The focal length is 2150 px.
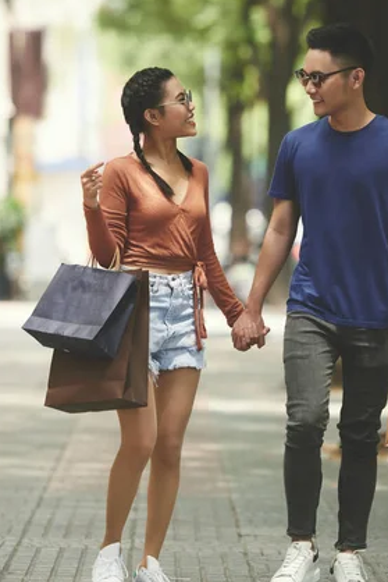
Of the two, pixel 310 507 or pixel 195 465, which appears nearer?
pixel 310 507

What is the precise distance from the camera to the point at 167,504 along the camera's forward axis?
297 inches

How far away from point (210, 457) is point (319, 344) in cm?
547

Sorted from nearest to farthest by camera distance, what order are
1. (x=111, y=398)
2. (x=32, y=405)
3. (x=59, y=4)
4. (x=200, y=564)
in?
(x=111, y=398)
(x=200, y=564)
(x=32, y=405)
(x=59, y=4)

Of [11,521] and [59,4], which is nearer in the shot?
[11,521]

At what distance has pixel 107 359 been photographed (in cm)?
718

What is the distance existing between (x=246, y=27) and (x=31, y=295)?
619 centimetres

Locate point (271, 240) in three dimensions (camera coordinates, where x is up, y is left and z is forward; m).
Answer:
(0.18, -0.27, 7.59)

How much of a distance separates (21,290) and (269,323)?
7768mm

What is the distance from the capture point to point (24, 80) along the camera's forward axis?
40246mm

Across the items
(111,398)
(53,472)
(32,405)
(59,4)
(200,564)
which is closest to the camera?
(111,398)

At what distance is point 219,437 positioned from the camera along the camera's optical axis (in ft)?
46.2

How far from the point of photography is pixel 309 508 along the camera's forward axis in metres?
7.52

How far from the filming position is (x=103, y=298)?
23.6 ft

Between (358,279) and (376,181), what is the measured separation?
0.34 m

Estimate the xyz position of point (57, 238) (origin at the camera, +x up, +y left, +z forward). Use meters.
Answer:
(1.10, 2.87, 45.41)

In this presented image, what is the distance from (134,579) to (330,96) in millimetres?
1823

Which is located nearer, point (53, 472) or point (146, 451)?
point (146, 451)

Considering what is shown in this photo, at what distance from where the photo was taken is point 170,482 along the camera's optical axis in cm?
756

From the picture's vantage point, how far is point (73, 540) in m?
9.10

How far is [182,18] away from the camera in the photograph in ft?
126

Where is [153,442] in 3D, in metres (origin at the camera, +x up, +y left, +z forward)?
(-0.52, 0.14, 7.40)

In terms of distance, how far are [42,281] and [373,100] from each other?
25.3 metres
